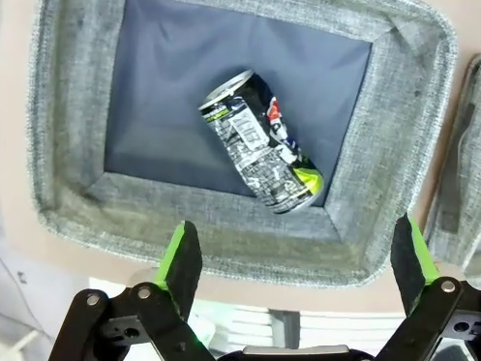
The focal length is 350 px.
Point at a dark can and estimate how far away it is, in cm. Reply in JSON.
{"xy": [240, 108], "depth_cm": 24.2}
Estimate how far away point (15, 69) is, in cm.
26.4
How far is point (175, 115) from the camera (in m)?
0.29
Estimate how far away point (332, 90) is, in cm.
29.0
